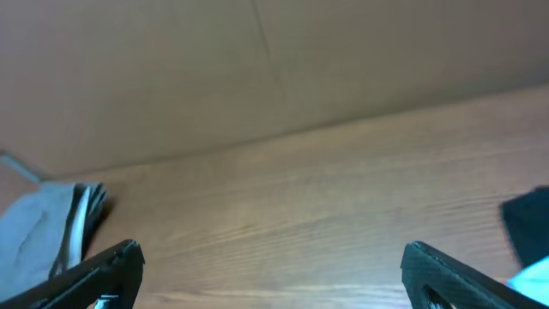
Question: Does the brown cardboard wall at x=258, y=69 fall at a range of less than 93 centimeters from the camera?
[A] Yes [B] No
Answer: A

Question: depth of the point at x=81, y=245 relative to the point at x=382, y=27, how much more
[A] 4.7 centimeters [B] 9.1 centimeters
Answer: B

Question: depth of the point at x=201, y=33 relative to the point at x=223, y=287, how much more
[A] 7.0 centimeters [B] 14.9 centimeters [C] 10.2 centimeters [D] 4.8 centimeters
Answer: A

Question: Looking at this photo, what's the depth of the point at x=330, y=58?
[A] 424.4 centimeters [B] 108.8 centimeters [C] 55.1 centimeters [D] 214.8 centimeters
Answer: C

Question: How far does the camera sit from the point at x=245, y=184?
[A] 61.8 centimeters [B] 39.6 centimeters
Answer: A

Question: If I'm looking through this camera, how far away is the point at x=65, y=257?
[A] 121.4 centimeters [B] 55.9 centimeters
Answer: B

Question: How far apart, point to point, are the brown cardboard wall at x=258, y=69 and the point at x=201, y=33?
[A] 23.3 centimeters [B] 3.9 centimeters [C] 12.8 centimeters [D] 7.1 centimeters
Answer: C

